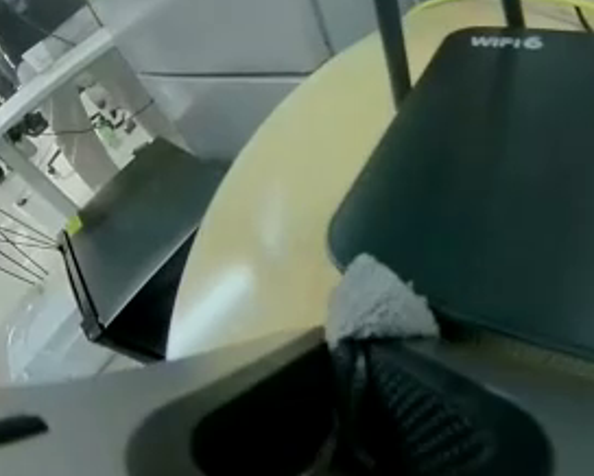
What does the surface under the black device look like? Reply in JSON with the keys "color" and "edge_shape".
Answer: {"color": "pale yellow", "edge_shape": "curved"}
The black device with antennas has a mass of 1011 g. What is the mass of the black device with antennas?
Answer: The black device with antennas has a mass of 1011 g.
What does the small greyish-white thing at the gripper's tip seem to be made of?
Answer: Soft, fuzzy fabric
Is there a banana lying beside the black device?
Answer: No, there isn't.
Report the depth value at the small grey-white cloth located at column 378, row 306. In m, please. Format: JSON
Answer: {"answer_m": 0.101}
